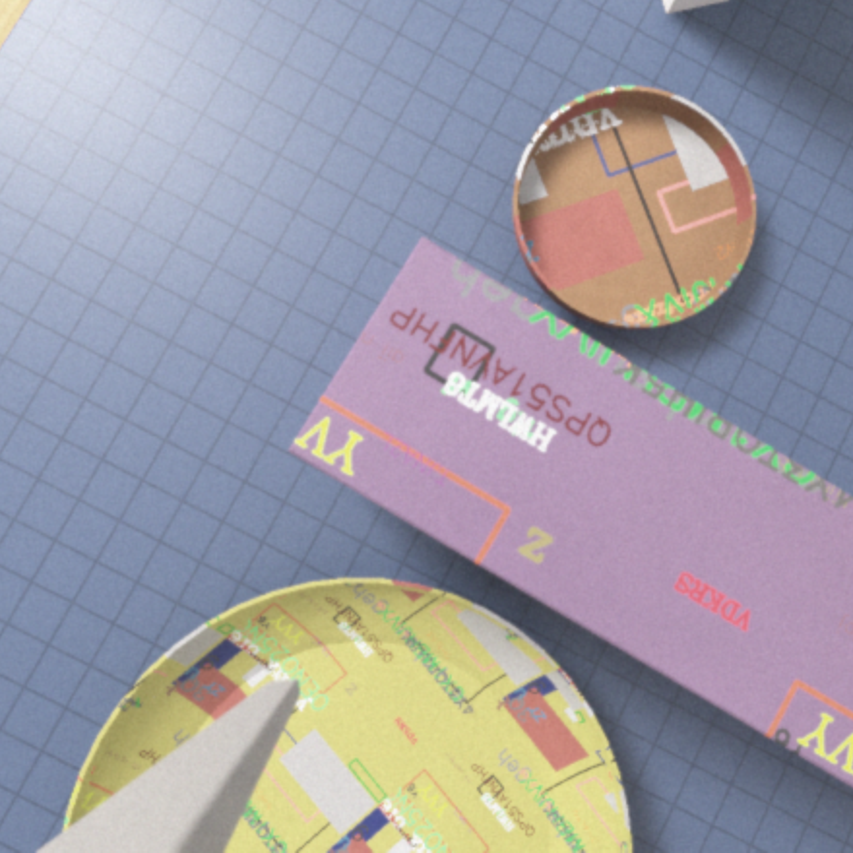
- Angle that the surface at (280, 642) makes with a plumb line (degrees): 58
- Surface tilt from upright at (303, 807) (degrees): 90
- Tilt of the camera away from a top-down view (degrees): 2
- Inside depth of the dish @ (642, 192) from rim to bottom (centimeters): 1.2
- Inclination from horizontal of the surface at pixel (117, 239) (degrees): 0
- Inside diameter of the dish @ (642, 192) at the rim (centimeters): 8.7
